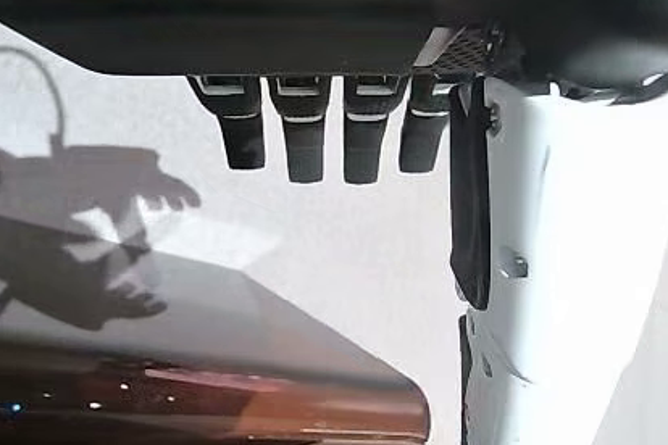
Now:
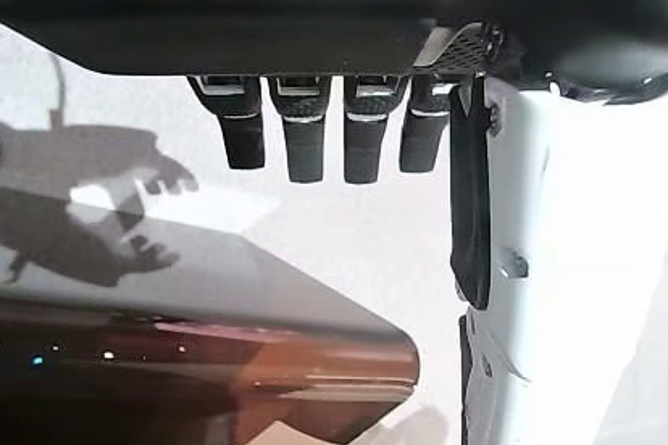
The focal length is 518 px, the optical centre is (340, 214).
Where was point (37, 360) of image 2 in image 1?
[17, 408]
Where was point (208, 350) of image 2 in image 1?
[200, 400]
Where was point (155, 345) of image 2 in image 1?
[143, 395]
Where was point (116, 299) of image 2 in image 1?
[104, 342]
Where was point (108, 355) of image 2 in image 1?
[94, 405]
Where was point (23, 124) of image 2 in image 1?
[22, 152]
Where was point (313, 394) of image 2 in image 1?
out of view
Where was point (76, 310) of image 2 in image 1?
[61, 353]
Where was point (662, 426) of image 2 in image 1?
out of view
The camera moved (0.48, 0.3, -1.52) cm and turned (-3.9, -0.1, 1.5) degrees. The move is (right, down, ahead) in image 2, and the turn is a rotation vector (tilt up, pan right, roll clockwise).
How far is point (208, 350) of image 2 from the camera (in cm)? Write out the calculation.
Same point in image 1: (200, 400)
Lens distortion: small
Corrected for the turn = (200, 400) rotated by (3.9, 0.1, -1.5) degrees = (208, 364)
Shift in y = 364 - 350 = 14 px
Pixels from centre = 364 - 214 = 150 px
Depth = (focal length * move down - pixels from centre * move ahead) / shift = (518 * 0.3 - 150 * (-1.52)) / 14 = (155.4 - (-228)) / 14 = 383.4 / 14 = 27.4 cm
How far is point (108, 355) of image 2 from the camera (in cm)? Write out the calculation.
Same point in image 1: (94, 405)
Lens distortion: small
Corrected for the turn = (94, 405) rotated by (3.9, 0.1, -1.5) degrees = (105, 372)
Shift in y = 372 - 355 = 17 px
Pixels from centre = 372 - 214 = 158 px
Depth = (focal length * move down - pixels from centre * move ahead) / shift = (518 * 0.3 - 158 * (-1.52)) / 17 = (155.4 - (-240.16)) / 17 = 395.56 / 17 = 23.3 cm
